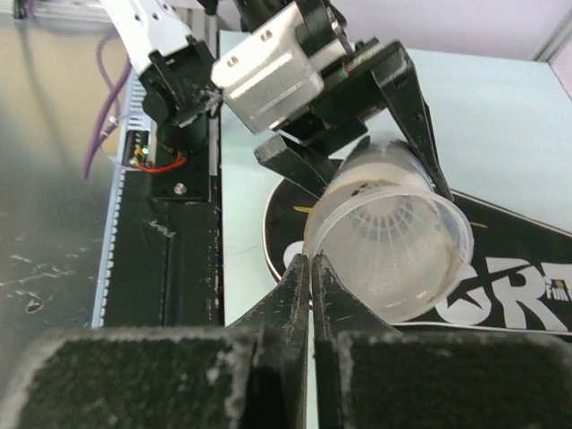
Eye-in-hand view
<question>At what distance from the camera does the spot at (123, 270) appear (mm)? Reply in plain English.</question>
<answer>The spot at (123, 270) sits 442 millimetres from the camera.</answer>
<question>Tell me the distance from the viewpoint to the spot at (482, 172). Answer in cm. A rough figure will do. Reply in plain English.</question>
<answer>The distance between the lens and the spot at (482, 172) is 61 centimetres.</answer>
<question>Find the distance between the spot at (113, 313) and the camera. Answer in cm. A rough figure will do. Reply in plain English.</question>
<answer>The spot at (113, 313) lies at roughly 42 centimetres from the camera.</answer>
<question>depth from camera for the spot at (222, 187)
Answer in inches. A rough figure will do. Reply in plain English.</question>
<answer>Relative to the camera, the spot at (222, 187) sits at a depth of 21 inches.</answer>
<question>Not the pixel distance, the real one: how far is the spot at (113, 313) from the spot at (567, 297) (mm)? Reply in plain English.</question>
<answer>The spot at (567, 297) lies at a distance from the spot at (113, 313) of about 565 millimetres.</answer>
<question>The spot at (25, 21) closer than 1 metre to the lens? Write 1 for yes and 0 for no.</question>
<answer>1</answer>
